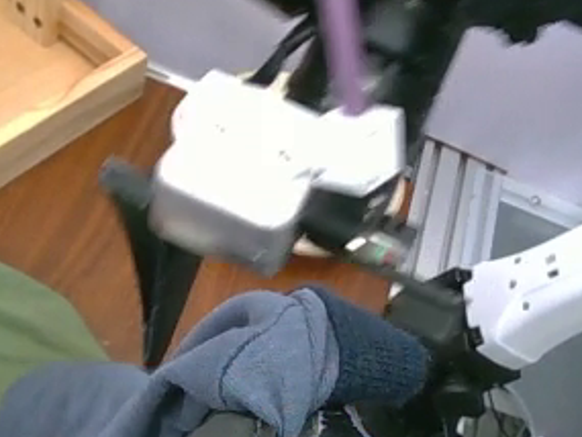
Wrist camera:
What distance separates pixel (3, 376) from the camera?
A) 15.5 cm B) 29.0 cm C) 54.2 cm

C

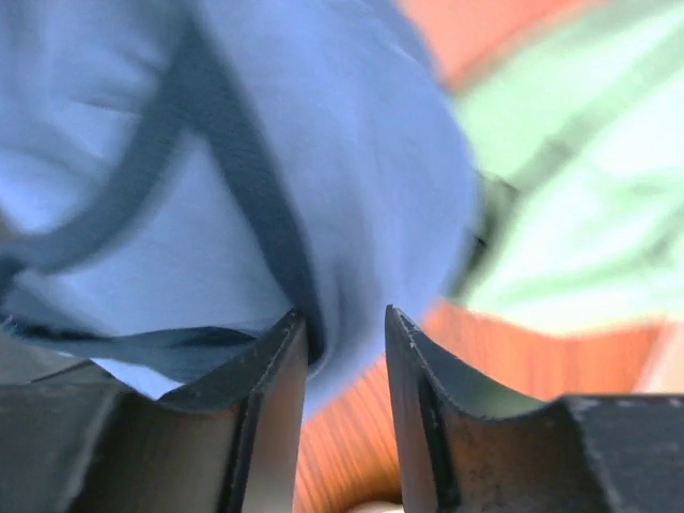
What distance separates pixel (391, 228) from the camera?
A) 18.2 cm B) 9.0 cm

A

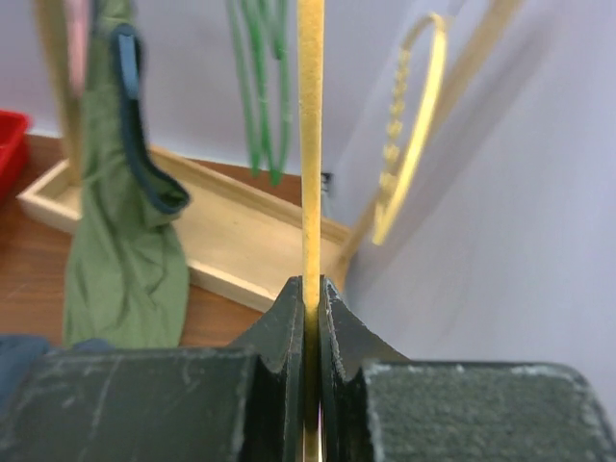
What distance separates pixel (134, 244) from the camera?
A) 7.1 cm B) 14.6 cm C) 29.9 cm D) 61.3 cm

D

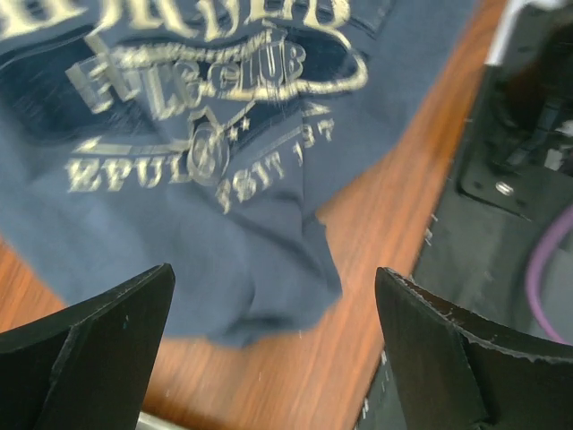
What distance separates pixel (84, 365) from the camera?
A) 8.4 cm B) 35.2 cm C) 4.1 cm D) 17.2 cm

A

